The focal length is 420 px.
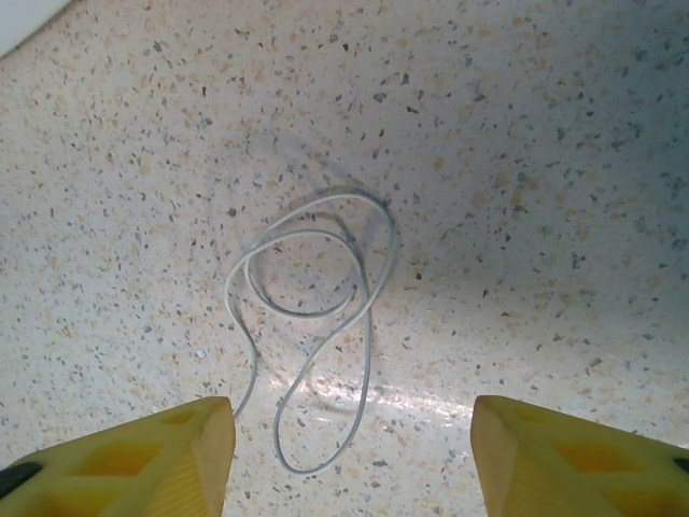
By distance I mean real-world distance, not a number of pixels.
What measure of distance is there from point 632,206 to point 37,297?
0.850 ft

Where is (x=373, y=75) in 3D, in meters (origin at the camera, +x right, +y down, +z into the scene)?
(0.009, -0.062, 0.139)

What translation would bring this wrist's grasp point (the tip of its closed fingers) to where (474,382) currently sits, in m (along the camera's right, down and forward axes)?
(0.041, 0.005, 0.047)

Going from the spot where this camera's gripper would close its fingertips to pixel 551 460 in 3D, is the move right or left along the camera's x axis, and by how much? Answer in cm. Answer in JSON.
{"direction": "right", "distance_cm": 3.0}

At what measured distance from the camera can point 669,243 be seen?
11.6 centimetres

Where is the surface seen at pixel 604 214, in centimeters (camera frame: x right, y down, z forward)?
(7.5, -1.4, 12.1)

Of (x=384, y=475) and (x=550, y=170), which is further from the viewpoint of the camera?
(x=384, y=475)

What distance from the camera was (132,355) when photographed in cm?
19.3

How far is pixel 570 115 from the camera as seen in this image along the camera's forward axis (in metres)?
0.121

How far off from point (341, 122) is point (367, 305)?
0.209 feet

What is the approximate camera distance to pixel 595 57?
0.117m

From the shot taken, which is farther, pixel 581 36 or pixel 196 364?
pixel 196 364

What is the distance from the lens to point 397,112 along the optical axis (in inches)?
5.43

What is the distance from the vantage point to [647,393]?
12.2 cm

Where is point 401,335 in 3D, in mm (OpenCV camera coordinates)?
(19, 25, 147)

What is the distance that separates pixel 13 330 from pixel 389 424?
20.7 centimetres

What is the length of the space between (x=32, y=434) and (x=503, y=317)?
0.251m

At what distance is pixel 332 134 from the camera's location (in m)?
0.147

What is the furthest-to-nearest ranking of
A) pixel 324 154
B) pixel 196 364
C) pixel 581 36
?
1. pixel 196 364
2. pixel 324 154
3. pixel 581 36

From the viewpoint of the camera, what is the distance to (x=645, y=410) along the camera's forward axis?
123mm

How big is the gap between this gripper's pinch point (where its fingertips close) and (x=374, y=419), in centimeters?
6.6

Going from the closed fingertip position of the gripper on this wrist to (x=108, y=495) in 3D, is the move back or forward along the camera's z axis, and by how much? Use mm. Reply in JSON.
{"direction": "back", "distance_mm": 36}

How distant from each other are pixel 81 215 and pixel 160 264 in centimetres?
5.1

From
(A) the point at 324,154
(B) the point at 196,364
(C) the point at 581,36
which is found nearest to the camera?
(C) the point at 581,36

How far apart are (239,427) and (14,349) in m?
0.144

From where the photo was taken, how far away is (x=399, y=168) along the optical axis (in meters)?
0.140

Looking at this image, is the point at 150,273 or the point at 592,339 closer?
the point at 592,339
